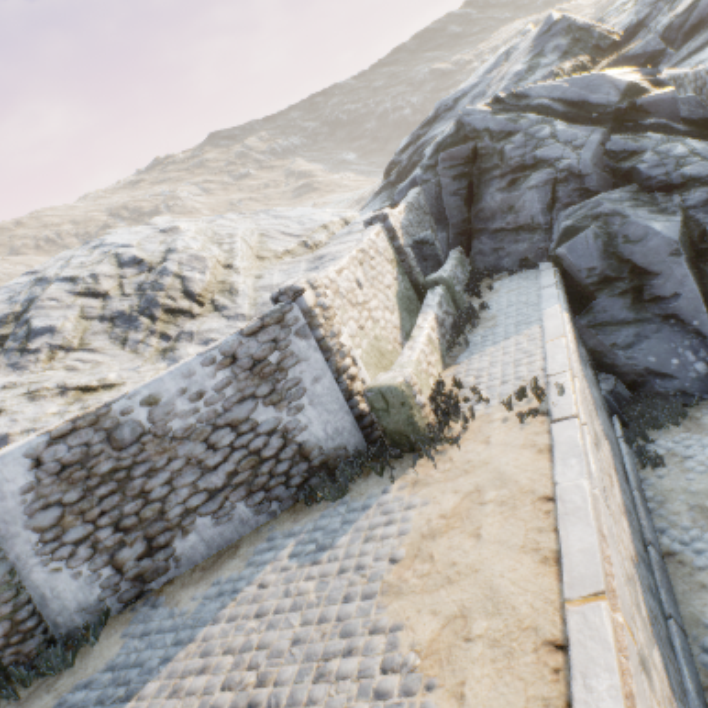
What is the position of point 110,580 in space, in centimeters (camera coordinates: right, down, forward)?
(-374, 337, 947)

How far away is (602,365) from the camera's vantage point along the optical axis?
15.0 metres

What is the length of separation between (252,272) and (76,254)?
26.1ft

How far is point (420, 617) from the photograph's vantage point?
663cm

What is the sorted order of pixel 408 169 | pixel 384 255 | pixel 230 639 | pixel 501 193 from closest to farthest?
pixel 230 639 → pixel 384 255 → pixel 501 193 → pixel 408 169

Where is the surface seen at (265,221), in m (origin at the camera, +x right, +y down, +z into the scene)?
(-3.88, -5.84, 24.69)

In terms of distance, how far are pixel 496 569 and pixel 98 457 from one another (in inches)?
234

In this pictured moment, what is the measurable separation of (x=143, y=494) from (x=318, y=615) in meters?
3.57

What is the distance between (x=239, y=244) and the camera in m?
20.0

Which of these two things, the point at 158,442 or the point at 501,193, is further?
the point at 501,193

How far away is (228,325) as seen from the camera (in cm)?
1490

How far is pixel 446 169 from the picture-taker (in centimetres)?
1770

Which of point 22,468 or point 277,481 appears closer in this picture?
point 22,468

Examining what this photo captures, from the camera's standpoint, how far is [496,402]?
1008cm

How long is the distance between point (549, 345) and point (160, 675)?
25.4 feet

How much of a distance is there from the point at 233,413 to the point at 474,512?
4.00 metres

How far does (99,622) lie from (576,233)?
41.8 feet

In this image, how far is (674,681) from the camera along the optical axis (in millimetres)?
7488

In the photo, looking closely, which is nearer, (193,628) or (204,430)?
(193,628)

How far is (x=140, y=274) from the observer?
17.8m

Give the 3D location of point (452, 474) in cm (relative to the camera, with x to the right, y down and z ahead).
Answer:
(137, 162, 877)

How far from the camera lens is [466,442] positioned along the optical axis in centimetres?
936

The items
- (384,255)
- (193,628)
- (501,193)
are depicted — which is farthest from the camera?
(501,193)
